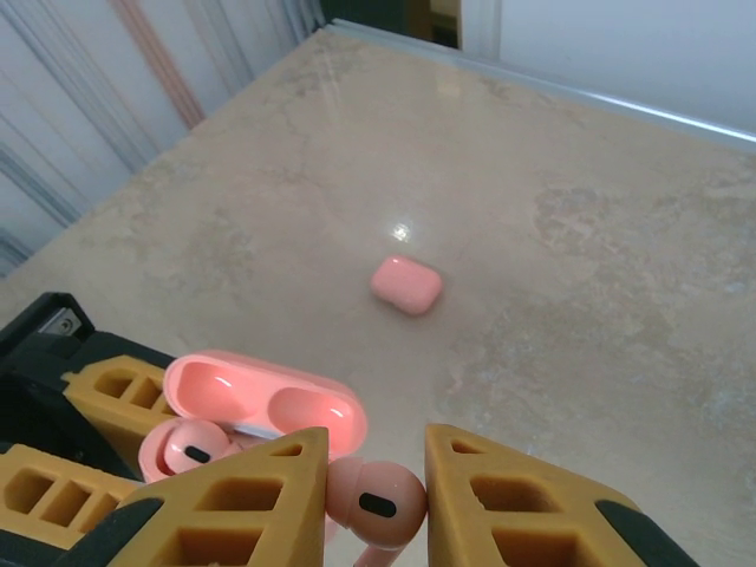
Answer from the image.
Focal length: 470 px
> Was the camera aimed too far left to have the tiny salmon-pink plastic earbud at 197,442 centred?
A: yes
B: no
B
> Suppose you stand behind the camera facing the same way. Which shoulder, right or left, is the pink charging case at 253,396 closer to?
A: left
B: right
A
> Would the tiny salmon-pink plastic earbud at 197,442 have to move leftward in the picture to reach its centre?
A: no
B: yes
A
